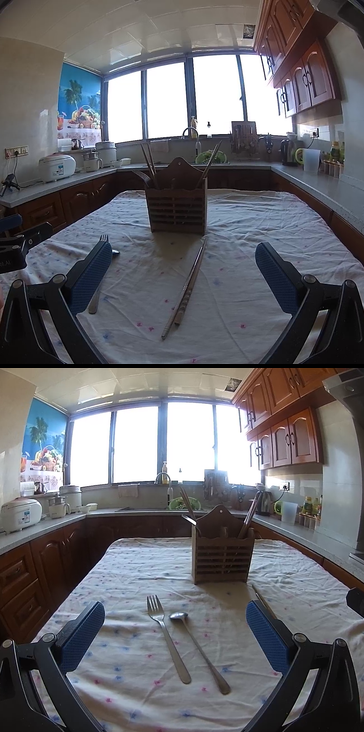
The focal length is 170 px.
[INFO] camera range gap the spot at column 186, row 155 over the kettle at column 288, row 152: 0.73m
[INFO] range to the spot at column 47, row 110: 1.25m
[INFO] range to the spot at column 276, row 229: 0.39m
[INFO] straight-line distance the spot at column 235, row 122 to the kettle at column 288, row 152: 0.69m
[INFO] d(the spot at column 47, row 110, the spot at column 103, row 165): 0.92m
